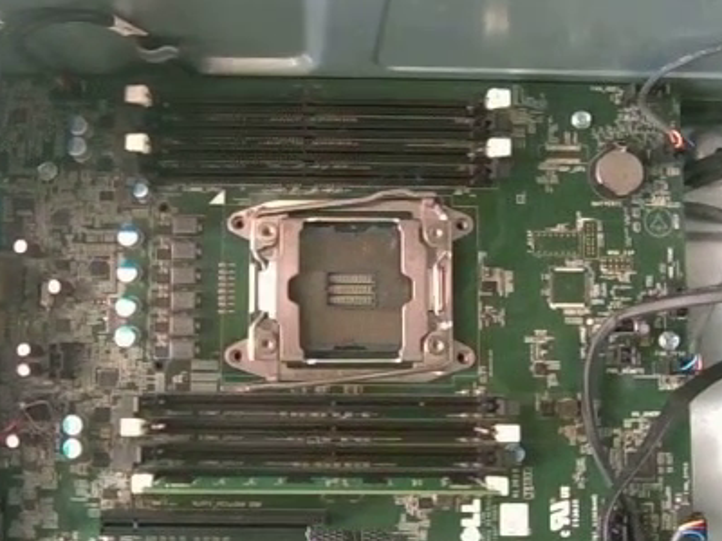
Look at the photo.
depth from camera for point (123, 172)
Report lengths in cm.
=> 30.0 centimetres
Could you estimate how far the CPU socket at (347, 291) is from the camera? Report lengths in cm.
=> 29.8 centimetres
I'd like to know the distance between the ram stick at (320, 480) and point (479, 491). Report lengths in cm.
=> 6.4 centimetres
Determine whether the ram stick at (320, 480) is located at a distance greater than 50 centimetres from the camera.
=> no
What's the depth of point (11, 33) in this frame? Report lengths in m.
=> 0.254 metres
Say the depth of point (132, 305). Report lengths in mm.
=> 288 millimetres
